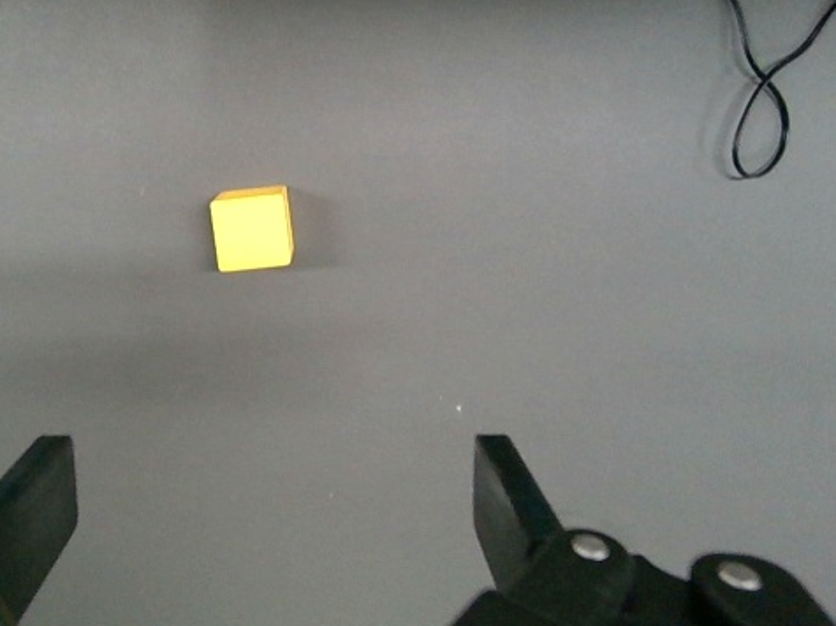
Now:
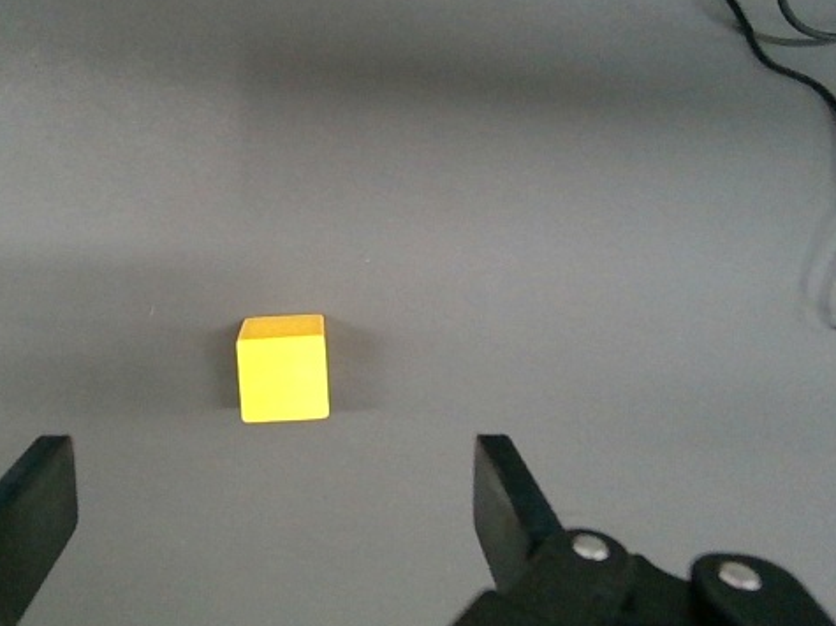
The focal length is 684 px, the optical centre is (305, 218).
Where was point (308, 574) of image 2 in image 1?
[288, 410]
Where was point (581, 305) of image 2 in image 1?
[508, 167]
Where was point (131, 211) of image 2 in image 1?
[119, 106]
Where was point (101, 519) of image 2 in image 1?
[111, 372]
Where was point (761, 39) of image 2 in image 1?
out of view
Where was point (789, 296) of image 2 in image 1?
[688, 151]
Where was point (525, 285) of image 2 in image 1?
[458, 152]
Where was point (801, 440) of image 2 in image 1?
[704, 276]
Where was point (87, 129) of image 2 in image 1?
[77, 37]
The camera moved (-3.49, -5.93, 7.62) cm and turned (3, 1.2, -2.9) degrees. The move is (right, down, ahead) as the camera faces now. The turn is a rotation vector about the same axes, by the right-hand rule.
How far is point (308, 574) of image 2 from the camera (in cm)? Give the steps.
Same point in image 1: (288, 410)
Lens distortion: small
Corrected for the turn = (288, 410) rotated by (-3, -1.2, 2.9) degrees = (262, 448)
Disparity in y = 448 - 574 = -126 px
Pixels from centre = 448 - 218 = 230 px
Depth = (focal length * move down - pixels from centre * move ahead) / disparity = (684 * (-5.93) - 230 * 7.62) / (-126) = (-4056.12 - 1752.6) / (-126) = -5808.72 / (-126) = 46.1 cm
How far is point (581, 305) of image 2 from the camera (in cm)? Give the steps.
Same point in image 1: (508, 167)
Lens distortion: small
Corrected for the turn = (508, 167) rotated by (-3, -1.2, 2.9) degrees = (493, 213)
Disparity in y = 213 - 305 = -92 px
Pixels from centre = 213 - 218 = -5 px
Depth = (focal length * move down - pixels from centre * move ahead) / disparity = (684 * (-5.93) - (-5) * 7.62) / (-92) = (-4056.12 - (-38.1)) / (-92) = -4018.02 / (-92) = 43.7 cm
